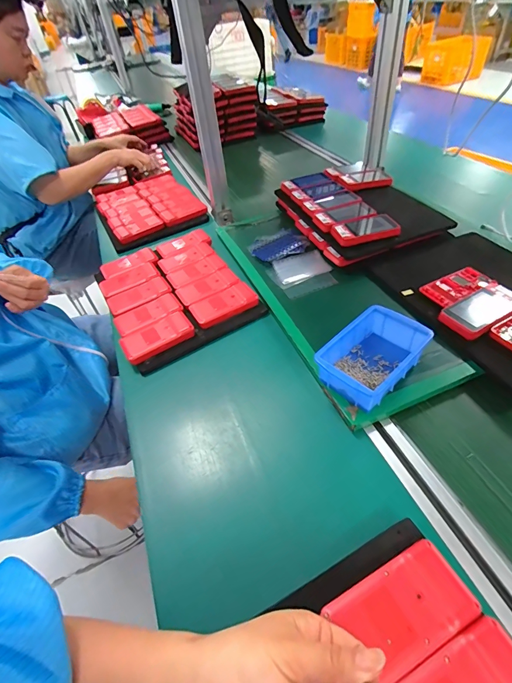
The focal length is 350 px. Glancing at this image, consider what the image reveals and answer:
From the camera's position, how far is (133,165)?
116.2cm

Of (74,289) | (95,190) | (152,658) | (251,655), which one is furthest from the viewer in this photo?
(74,289)

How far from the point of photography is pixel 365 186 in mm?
830

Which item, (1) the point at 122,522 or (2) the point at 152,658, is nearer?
(2) the point at 152,658

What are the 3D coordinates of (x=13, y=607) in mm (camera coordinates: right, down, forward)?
(-170, 186, 244)

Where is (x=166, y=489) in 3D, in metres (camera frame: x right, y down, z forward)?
(-0.114, 0.188, 0.443)

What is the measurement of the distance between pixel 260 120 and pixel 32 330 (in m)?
1.215

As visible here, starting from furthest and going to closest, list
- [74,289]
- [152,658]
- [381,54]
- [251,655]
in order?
[74,289] > [381,54] > [152,658] > [251,655]

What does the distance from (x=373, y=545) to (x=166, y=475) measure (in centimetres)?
25.9

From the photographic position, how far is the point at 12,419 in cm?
59.9

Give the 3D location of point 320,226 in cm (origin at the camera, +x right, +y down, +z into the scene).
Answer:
(13.4, -24.0, 72.5)

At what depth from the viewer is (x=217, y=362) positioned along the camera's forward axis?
1.905 ft

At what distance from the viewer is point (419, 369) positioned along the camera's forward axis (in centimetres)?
50.2

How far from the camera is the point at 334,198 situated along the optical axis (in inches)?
30.80

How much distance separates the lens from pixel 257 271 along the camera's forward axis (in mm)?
715

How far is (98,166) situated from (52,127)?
0.249 m

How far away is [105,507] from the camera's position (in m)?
0.580

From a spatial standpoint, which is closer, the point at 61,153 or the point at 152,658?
the point at 152,658

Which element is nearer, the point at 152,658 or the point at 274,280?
the point at 152,658

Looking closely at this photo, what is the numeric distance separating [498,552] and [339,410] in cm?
21.9

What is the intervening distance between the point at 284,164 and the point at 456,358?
41.17 inches

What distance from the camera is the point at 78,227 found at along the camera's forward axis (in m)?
1.229

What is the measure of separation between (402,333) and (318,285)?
20.9cm
